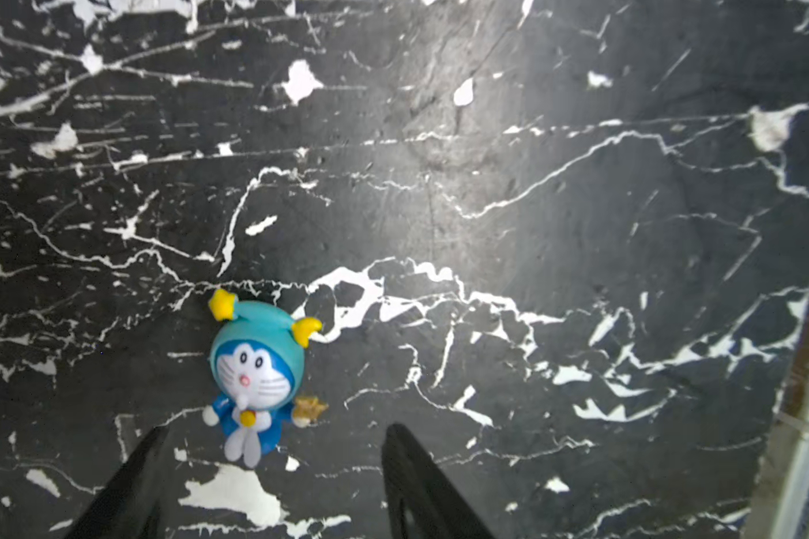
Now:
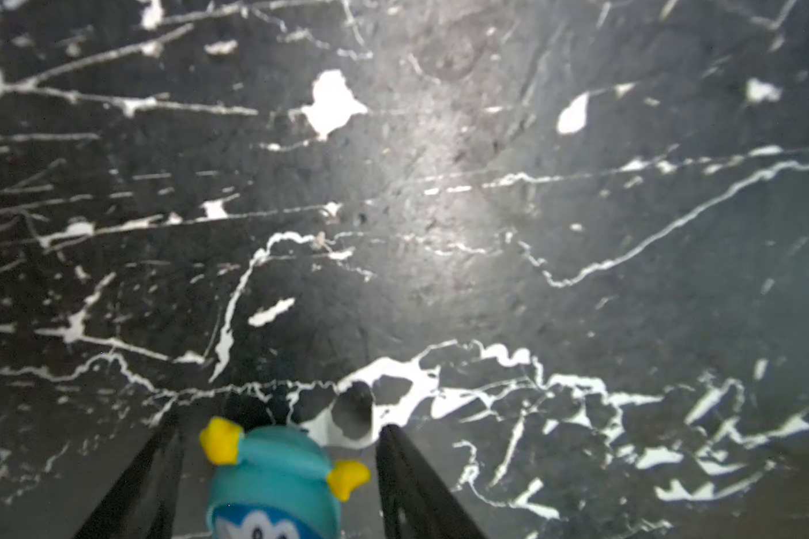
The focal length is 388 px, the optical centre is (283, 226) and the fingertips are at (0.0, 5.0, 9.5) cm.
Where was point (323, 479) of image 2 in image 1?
[289, 328]
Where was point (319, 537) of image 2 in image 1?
[286, 367]
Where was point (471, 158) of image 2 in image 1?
[395, 120]
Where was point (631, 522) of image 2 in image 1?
[557, 437]
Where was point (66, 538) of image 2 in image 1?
[108, 399]
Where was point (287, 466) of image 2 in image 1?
[265, 318]
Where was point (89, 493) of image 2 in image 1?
[128, 361]
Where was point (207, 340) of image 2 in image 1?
[216, 244]
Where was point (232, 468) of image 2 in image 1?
[229, 322]
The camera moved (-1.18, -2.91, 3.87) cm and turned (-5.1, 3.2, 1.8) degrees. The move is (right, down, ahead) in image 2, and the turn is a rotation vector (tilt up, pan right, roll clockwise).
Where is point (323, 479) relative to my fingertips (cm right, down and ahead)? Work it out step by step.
In image 1: (289, 328)
Lens distortion: small
Corrected for the turn = (289, 328) rotated by (5.1, -3.2, -1.8) degrees = (270, 292)
Parallax in y = 292 − 479 = -187 px
Pixels from centre = 292 − 226 = 66 px
Depth = (focal length × move down − pixels from centre × move ahead) / parallax = (388 × (-2.91) − 66 × 3.87) / (-187) = (-1129.08 − 255.42) / (-187) = -1384.5 / (-187) = 7.4 cm
Right of the camera ≈ 0.8 cm
Down from the camera ≈ 4.5 cm
Offset = (right, down, depth) − fingertips = (0.8, 4.5, 7.4) − (0.0, 5.0, 9.5) = (0.8, -0.5, -2.1) cm
Is that point where the fingertips would close? maybe
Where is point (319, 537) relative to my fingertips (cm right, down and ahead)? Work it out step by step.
In image 1: (286, 367)
Lens distortion: small
Corrected for the turn = (286, 367) rotated by (5.1, -3.2, -1.8) degrees = (268, 329)
Parallax in y = 329 − 537 = -208 px
Pixels from centre = 329 − 226 = 103 px
Depth = (focal length × move down − pixels from centre × move ahead) / parallax = (388 × (-2.91) − 103 × 3.87) / (-208) = (-1129.08 − 398.61) / (-208) = -1527.69 / (-208) = 7.3 cm
Right of the camera ≈ 0.7 cm
Down from the camera ≈ 5.5 cm
Offset = (right, down, depth) − fingertips = (0.7, 5.5, 7.3) − (0.0, 5.0, 9.5) = (0.7, 0.5, -2.2) cm
Is that point where the fingertips would close? yes
